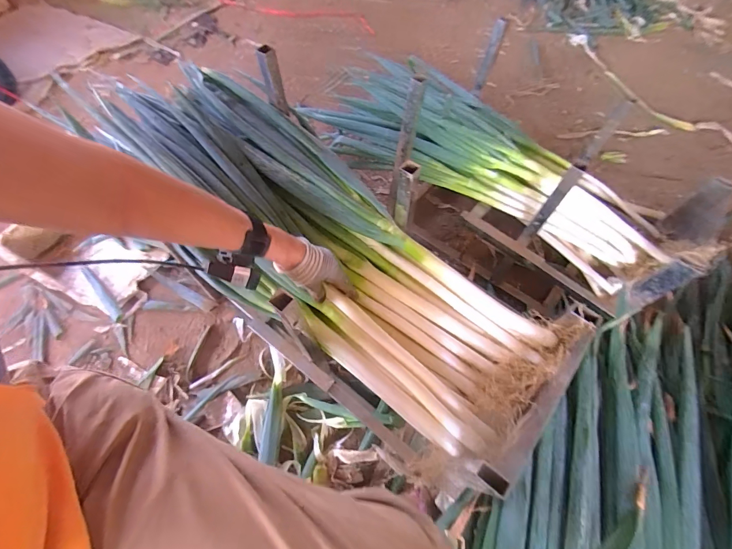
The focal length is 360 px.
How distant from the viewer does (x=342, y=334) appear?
58.0cm

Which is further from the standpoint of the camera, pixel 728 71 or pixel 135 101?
pixel 728 71

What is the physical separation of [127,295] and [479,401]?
33.12 inches

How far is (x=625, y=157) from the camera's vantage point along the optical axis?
1116mm

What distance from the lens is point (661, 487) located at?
477 mm

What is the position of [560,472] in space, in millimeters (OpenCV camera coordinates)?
(270, 274, 495)

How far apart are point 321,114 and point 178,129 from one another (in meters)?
0.404

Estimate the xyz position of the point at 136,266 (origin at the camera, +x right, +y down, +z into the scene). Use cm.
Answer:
(-57.6, -2.0, 90.2)

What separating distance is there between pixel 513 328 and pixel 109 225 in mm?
553

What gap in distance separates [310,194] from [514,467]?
519 millimetres

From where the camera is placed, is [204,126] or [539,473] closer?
[539,473]

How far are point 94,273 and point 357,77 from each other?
821mm

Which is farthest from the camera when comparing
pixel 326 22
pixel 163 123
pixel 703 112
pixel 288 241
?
pixel 326 22

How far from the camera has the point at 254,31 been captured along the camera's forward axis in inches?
55.68

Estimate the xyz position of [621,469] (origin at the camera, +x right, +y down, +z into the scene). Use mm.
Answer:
(342, 260, 479)

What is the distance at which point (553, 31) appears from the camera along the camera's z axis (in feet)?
4.868

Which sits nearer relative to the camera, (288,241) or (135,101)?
(288,241)

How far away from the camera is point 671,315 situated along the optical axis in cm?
84.4

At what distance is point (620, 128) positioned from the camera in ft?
3.780

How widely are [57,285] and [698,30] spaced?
2.233 m

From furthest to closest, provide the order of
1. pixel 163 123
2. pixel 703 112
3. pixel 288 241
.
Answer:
pixel 703 112 → pixel 163 123 → pixel 288 241

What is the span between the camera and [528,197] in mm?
769

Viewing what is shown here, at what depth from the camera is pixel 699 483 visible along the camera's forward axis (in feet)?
1.615
